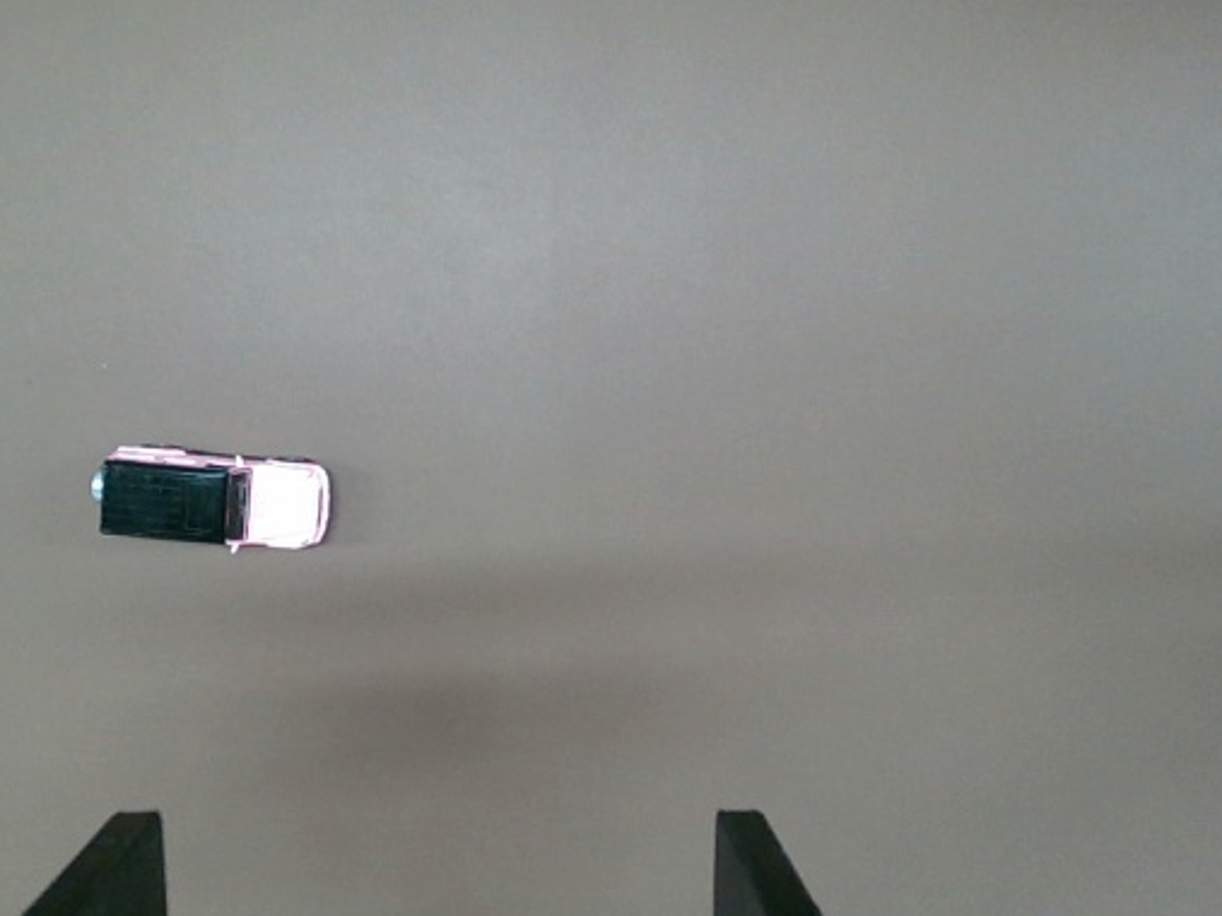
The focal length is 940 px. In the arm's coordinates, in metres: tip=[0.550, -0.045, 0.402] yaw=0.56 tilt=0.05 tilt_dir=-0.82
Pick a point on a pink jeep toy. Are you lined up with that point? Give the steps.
Pink jeep toy: pixel (215, 505)
Spot straight below the gripper: (478, 484)
Offset right in the picture ≈ -0.148 m
Offset up in the picture ≈ -0.002 m
Picture right, in the arm's axes = (cos(yaw), sin(yaw)) = (cos(0.56), sin(0.56)) = (0.847, 0.531)
Picture up, in the arm's axes = (-sin(yaw), cos(yaw)) = (-0.531, 0.847)
Move = offset right × picture right + offset up × picture up = -0.148 × (0.847, 0.531) + (-0.002) × (-0.531, 0.847) = (-0.124, -0.080) m
New position = tip + move = (0.550, -0.045) + (-0.124, -0.080) = (0.426, -0.125) m
Distance to move = √((-0.124)² + (-0.080)²) = 0.148 m
Lined up (within 0.02 m)? 0.148 ≥ 0.02, so no
